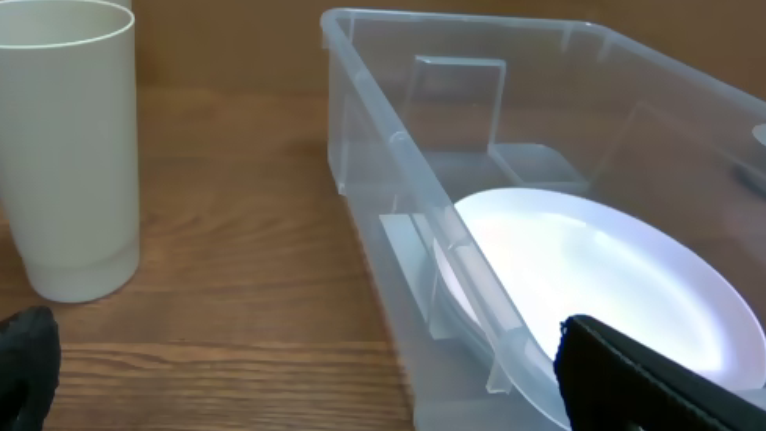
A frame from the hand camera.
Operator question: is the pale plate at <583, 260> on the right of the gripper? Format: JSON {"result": true}
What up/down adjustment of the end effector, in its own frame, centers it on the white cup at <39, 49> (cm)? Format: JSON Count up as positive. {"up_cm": 1.5}
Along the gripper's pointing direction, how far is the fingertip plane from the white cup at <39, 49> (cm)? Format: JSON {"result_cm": 14.9}
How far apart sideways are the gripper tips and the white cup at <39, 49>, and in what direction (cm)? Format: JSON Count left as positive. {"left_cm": 11.9}
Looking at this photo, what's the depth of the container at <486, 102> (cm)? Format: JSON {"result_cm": 49.4}
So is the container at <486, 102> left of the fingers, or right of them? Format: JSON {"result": "right"}
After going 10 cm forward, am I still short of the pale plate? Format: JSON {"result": true}
